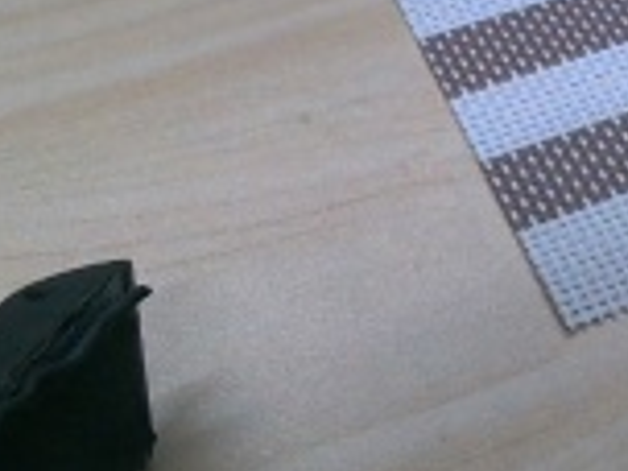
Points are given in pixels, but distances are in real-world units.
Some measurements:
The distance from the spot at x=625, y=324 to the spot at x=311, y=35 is 0.061 meters.
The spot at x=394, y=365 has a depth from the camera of 0.106 meters.
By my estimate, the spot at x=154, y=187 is 0.122 meters from the camera.
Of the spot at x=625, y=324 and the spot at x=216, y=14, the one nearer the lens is the spot at x=625, y=324.
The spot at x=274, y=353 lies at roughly 0.108 meters from the camera.
